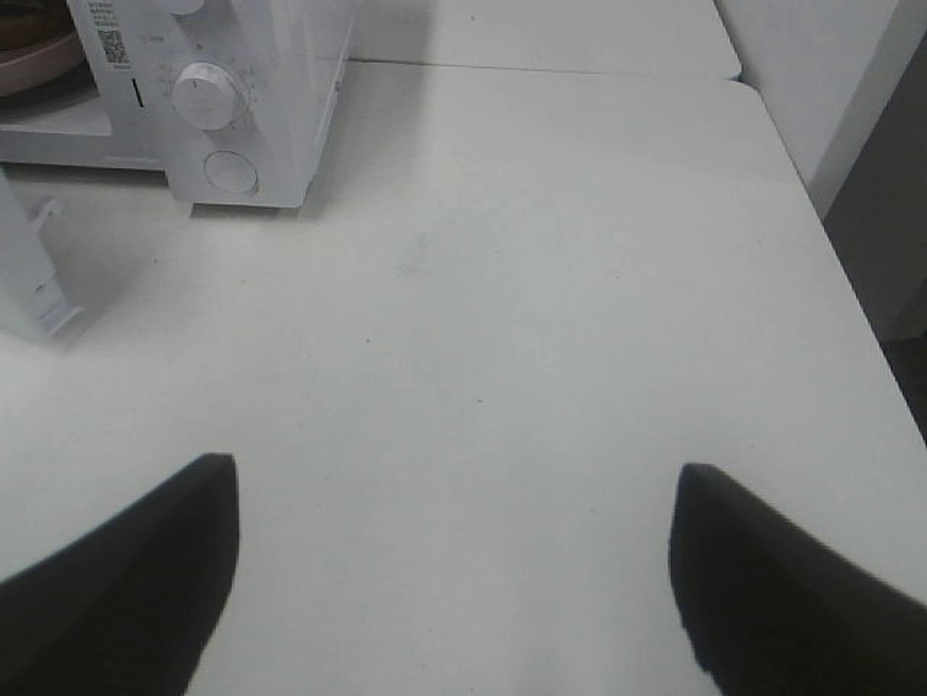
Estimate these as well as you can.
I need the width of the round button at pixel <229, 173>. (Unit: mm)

35 millimeters

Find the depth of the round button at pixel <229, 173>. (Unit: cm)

50.0 centimeters

